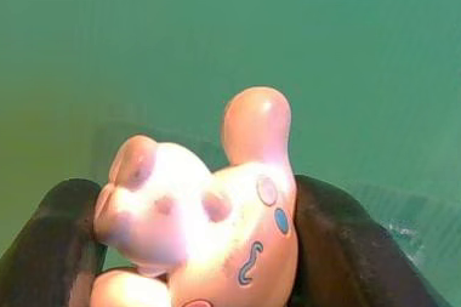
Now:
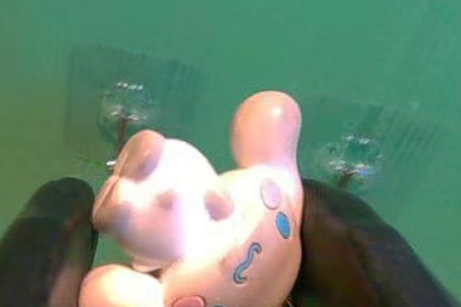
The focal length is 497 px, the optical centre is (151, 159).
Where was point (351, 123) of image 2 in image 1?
[391, 212]
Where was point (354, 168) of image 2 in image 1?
hidden
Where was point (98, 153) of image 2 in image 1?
hidden
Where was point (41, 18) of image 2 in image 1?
[66, 95]
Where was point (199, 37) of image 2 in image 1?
hidden
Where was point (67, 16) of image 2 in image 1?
[93, 94]
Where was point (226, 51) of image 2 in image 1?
hidden
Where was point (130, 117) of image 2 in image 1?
hidden
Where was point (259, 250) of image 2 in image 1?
moved
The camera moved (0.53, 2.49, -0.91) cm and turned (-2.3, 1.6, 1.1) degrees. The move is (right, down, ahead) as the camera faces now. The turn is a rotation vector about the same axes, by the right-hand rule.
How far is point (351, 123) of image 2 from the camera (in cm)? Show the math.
Same point in image 1: (391, 212)
Lens distortion: small
With the camera's turn undone = (391, 212) rotated by (2.3, -1.6, -1.1) degrees = (374, 187)
Disparity in y = 187 − 123 = 64 px
Pixels from centre = 187 − 159 = 28 px
Depth = (focal length × move down − pixels from centre × move ahead) / disparity = (497 × 2.49 − 28 × (-0.91)) / 64 = (1237.53 − (-25.48)) / 64 = 1263.01 / 64 = 19.7 cm
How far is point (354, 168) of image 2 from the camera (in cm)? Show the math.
Same point in image 1: hidden, so can't triangulate
Depth ≈ 20.4 cm
